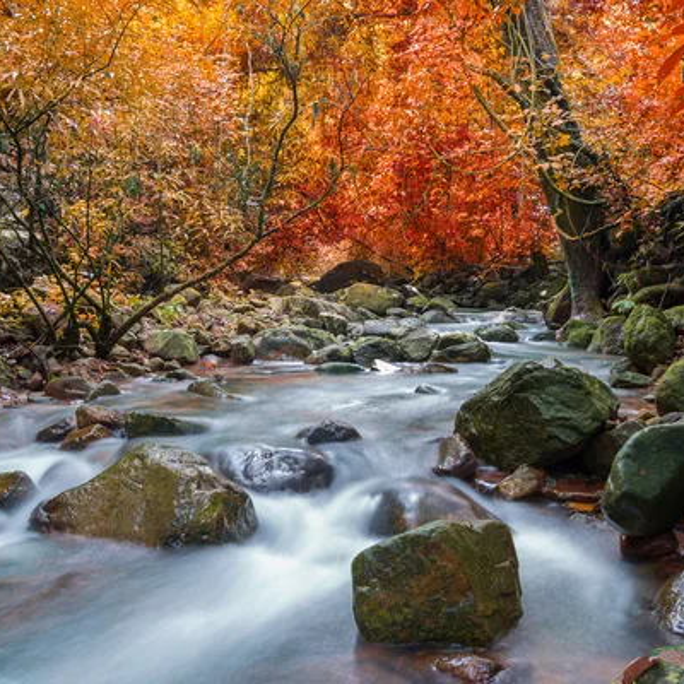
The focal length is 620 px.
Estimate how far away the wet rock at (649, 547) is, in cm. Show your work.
Opposite edges: (619, 548), (679, 544)
Physical size ≈ 31.7 cm
Size in the image = √((679 - 619)² + (548 - 544)²) = 60 px
Depth = focal length × physical size / size in the image = 620 × 31.7 / 60 = 327.6 cm
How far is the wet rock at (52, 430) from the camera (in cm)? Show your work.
Opposite edges: (36, 440), (72, 421)
Physical size ≈ 34.3 cm
Size in the image = √((72 - 36)² + (440 - 421)²) = 41 px
Depth = focal length × physical size / size in the image = 620 × 34.3 / 41 = 518.7 cm
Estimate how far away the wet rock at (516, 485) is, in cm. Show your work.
Opposite edges: (494, 492), (545, 475)
Physical size ≈ 35.0 cm
Size in the image = √((545 - 494)² + (492 - 475)²) = 54 px
Depth = focal length × physical size / size in the image = 620 × 35.0 / 54 = 401.9 cm
